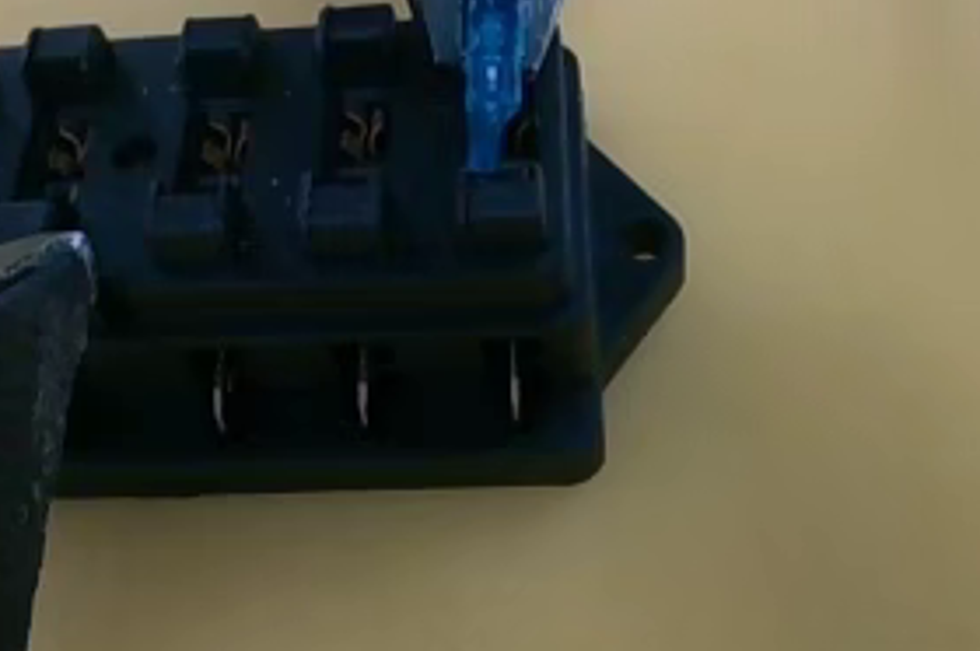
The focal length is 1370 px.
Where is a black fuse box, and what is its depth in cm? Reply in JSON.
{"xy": [334, 309], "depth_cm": 12.7}
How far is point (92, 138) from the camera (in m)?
0.142
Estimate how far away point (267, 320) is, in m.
0.129
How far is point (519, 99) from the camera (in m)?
0.130
